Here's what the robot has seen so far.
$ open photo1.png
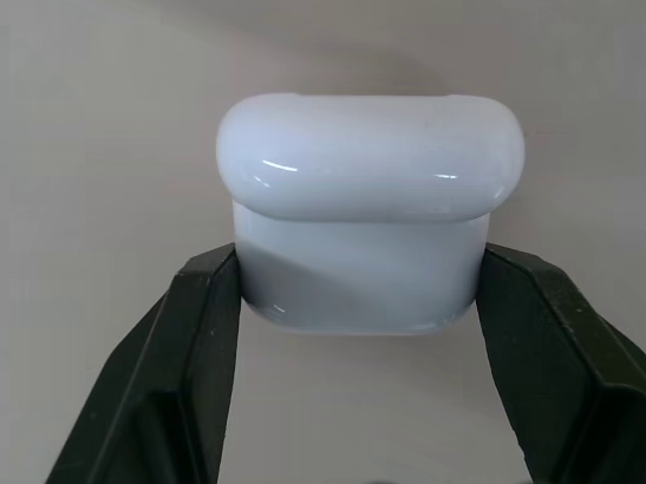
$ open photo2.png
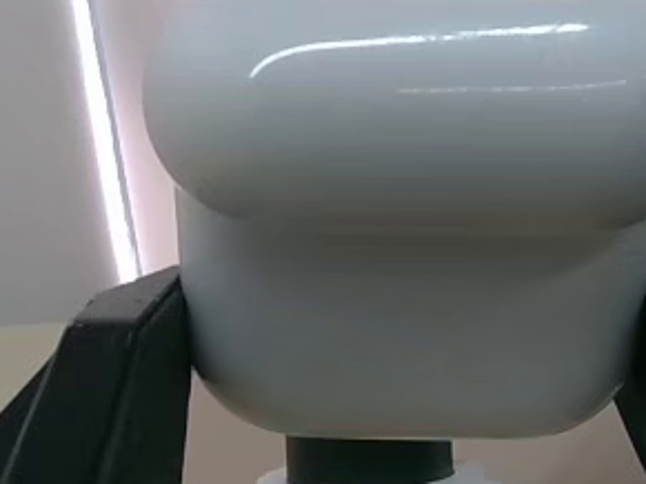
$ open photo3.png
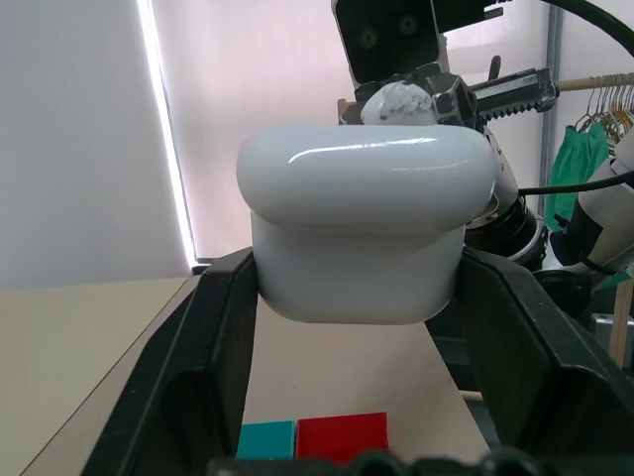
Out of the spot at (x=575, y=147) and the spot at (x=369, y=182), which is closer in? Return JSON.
{"answer": "spot at (x=369, y=182)"}
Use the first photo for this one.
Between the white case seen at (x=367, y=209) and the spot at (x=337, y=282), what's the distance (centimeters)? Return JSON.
{"answer_cm": 1.8}
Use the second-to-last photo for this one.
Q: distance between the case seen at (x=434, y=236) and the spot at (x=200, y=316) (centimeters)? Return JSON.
{"answer_cm": 2.7}
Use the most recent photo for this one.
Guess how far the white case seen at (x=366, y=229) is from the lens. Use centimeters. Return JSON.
{"answer_cm": 8.1}
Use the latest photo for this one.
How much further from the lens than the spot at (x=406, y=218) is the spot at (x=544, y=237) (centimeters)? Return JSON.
{"answer_cm": 25.3}
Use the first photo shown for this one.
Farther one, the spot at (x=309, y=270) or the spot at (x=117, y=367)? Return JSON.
{"answer": "spot at (x=309, y=270)"}
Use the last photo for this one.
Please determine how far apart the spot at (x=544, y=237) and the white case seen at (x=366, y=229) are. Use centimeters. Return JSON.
{"answer_cm": 30.9}
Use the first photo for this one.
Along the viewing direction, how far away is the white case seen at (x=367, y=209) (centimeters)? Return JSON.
{"answer_cm": 7.6}
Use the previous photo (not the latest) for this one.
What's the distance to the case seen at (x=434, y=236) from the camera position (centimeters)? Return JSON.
{"answer_cm": 8.6}
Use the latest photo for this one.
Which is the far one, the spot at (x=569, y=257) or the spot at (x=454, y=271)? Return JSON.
{"answer": "spot at (x=569, y=257)"}
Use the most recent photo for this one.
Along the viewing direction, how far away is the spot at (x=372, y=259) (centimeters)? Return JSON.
{"answer_cm": 8.9}
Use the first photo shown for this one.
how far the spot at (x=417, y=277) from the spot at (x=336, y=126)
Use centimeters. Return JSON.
{"answer_cm": 3.2}
